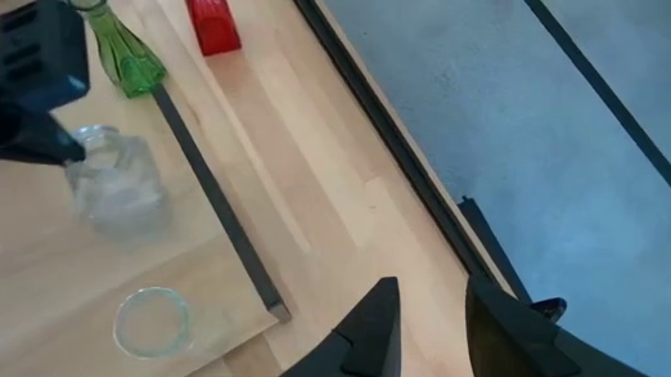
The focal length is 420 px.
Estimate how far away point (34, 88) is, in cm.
21.3
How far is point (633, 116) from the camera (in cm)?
170.3
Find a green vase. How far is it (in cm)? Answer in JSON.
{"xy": [134, 68], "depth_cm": 48.9}
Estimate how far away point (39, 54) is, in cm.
20.9
